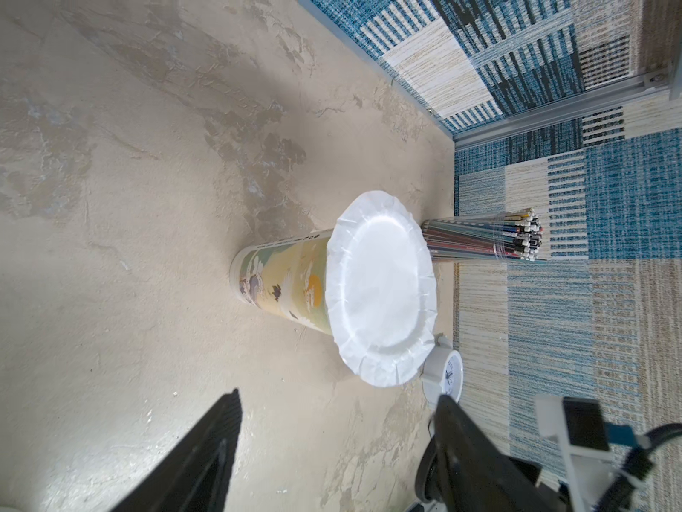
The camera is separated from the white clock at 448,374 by 585 mm.
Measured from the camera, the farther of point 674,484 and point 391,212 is point 674,484.
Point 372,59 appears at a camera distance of 473 mm.
